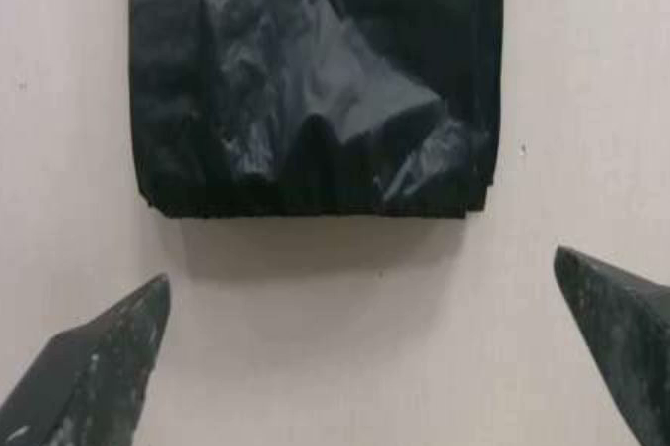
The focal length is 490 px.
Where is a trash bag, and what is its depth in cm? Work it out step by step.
Position in the image: (317, 6)
Opposite edges: (130, 42), (500, 42)
Apparent size = 500 - 130 = 370 px
Actual size ~ 30.3 cm
Depth = focal length * actual size / apparent size = 490 * 30.3 / 370 = 40.1 cm
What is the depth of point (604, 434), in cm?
49.1
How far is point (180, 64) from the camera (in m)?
0.39
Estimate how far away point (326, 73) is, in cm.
38.5
